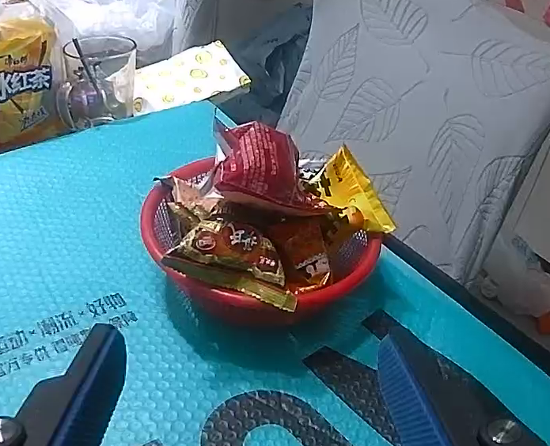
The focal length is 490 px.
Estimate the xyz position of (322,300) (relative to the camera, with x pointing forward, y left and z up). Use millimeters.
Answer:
(304, -30, -49)

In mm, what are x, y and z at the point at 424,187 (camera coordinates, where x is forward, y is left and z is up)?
(673, -214, 50)

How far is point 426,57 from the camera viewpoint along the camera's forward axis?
67.0 cm

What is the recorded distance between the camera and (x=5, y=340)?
0.300 m

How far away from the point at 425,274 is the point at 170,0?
1.872 feet

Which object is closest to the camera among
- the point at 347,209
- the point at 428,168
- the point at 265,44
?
the point at 347,209

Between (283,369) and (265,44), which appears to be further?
(265,44)

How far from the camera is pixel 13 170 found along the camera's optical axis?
427 millimetres

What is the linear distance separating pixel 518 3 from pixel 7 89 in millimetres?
1534

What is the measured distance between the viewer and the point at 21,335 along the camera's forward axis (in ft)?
1.003

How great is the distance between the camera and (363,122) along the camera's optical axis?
2.381 ft

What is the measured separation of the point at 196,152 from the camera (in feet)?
1.684

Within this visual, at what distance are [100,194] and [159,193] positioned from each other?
0.344 ft

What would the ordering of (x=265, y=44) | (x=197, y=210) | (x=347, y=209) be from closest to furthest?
(x=197, y=210) < (x=347, y=209) < (x=265, y=44)

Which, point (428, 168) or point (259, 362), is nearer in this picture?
point (259, 362)

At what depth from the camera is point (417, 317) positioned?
1.224 feet

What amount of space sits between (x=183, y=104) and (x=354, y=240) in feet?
0.965

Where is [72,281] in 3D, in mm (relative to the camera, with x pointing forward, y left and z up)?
(355, 157, -47)

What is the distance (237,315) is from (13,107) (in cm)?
33.1

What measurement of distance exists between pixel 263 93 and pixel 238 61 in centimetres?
17.0

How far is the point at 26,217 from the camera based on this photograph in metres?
0.393

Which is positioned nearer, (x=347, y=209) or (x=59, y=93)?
(x=347, y=209)

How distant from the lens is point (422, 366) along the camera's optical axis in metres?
0.101
